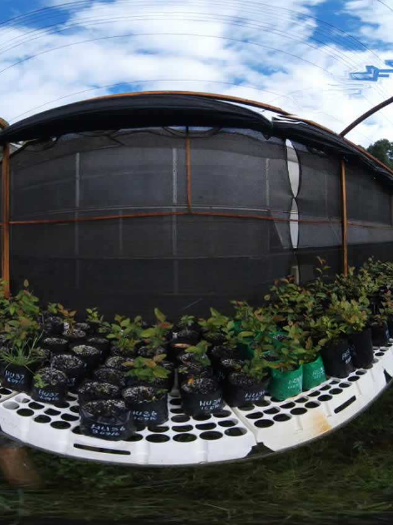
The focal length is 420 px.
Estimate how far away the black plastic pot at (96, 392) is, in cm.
269.7
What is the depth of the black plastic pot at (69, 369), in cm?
310.0
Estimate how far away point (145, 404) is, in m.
2.553
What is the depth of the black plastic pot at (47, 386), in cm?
284.2
